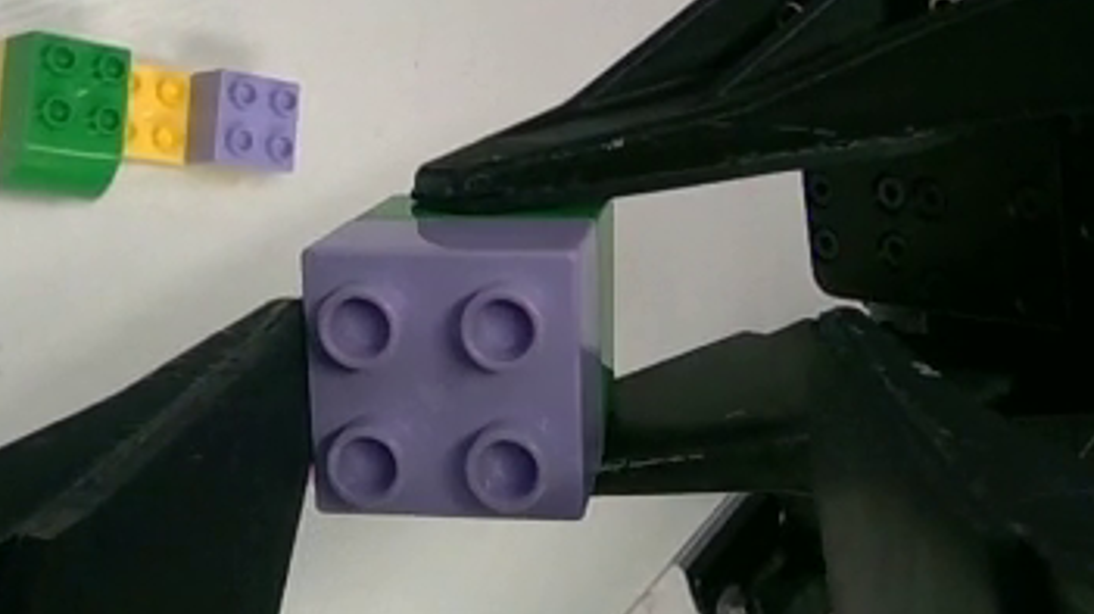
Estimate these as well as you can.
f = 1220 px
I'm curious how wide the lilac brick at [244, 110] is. Side to side, the width of the lilac brick at [244, 110] is about 3.4 cm.
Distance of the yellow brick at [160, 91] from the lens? The estimated depth of the yellow brick at [160, 91] from the camera is 40.5 cm.
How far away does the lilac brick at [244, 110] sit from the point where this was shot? The depth of the lilac brick at [244, 110] is 41.1 cm.
